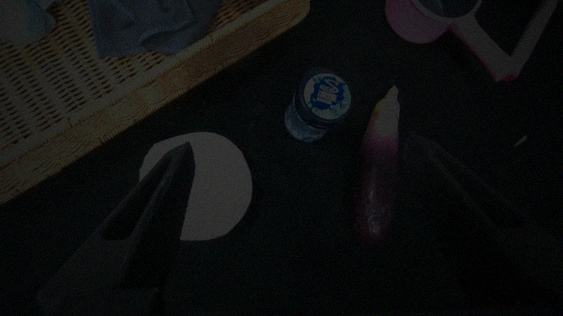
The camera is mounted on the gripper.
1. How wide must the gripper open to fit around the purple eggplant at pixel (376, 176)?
About 3.6 cm.
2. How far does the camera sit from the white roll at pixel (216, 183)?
About 26.9 cm.
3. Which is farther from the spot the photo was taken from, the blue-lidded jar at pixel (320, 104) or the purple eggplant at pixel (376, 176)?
The purple eggplant.
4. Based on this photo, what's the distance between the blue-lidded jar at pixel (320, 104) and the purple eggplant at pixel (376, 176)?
About 9.4 cm.
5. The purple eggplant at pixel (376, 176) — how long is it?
About 16.1 cm.
